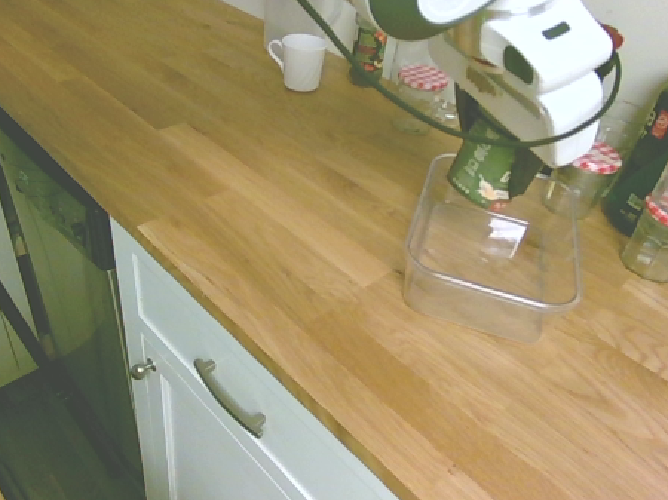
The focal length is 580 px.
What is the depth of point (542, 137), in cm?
47.9
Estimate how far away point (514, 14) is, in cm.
42.9
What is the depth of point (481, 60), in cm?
48.8
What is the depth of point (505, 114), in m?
0.52
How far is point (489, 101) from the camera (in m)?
0.53
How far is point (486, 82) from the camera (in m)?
0.52
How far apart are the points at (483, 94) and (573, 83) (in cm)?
10.8
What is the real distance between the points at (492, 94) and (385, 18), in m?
0.18
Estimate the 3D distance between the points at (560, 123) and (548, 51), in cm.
5.6
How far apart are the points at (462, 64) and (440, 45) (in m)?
0.04
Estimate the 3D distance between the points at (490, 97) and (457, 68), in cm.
5.2
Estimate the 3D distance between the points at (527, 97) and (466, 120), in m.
0.13
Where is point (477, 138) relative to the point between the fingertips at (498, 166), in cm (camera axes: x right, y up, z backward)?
-1.9, 3.2, -1.1
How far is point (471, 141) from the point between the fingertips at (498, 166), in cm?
3.9
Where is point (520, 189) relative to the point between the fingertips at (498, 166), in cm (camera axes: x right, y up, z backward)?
1.1, -2.6, 3.4
